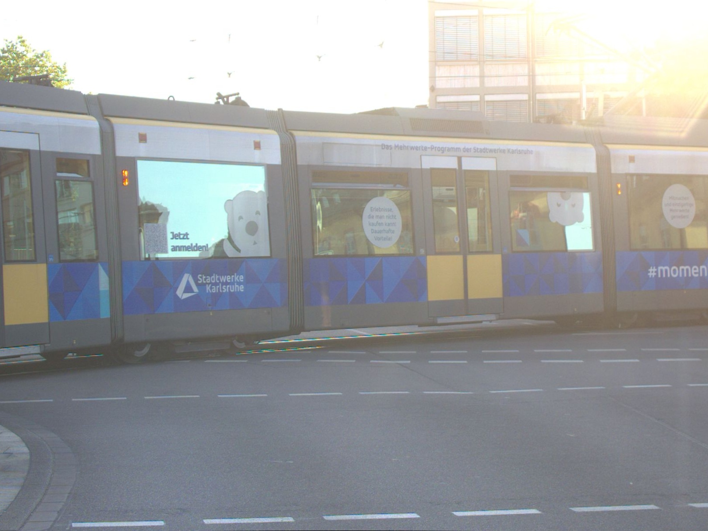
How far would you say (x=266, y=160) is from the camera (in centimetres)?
2003

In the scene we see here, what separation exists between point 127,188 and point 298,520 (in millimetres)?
10370

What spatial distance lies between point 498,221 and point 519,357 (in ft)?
11.7

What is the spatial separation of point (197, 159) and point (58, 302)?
119 inches

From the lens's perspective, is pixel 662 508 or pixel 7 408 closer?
pixel 662 508

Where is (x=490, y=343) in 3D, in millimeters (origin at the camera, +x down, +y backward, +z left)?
(1136, -22304, -1999)

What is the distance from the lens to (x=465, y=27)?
55.1m

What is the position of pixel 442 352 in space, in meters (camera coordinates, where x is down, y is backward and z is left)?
(1.16, -20.45, -1.19)

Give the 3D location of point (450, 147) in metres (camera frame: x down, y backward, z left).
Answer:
(-1.72, -22.24, -1.42)

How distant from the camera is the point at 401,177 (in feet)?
80.7

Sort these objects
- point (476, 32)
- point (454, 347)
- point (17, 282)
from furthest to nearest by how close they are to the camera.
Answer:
point (476, 32) > point (454, 347) > point (17, 282)

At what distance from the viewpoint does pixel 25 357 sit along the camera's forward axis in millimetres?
16478

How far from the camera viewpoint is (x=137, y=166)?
2134cm

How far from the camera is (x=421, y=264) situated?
2166 cm

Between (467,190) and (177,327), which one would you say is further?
(467,190)

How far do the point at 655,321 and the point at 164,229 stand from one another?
9.97m

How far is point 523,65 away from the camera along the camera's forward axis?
2167 inches

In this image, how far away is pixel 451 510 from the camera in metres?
8.78

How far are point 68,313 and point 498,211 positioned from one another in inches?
312

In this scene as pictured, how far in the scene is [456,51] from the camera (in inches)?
2170

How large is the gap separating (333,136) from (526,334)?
530 cm

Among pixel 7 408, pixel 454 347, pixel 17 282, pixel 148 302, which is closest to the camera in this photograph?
pixel 7 408

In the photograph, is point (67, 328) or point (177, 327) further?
point (177, 327)
